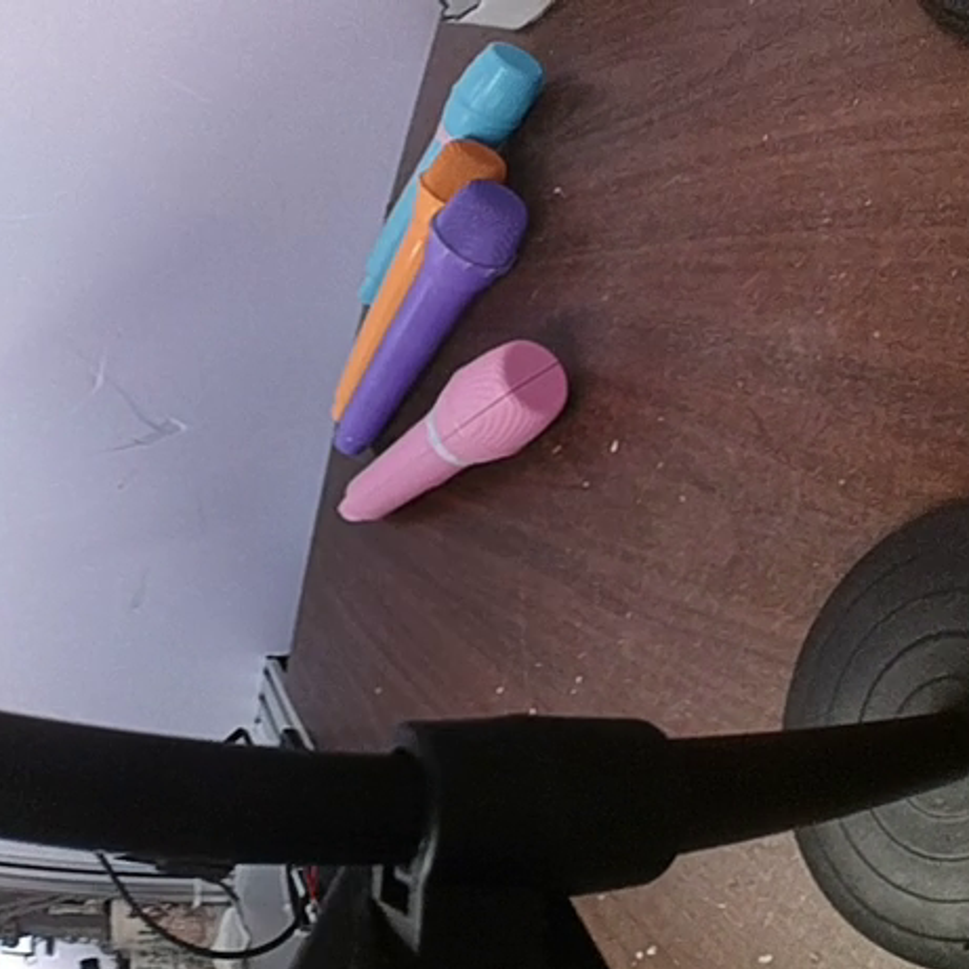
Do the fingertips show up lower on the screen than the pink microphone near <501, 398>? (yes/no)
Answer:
yes
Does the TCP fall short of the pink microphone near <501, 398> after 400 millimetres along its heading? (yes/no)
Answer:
no
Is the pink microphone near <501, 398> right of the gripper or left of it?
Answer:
right
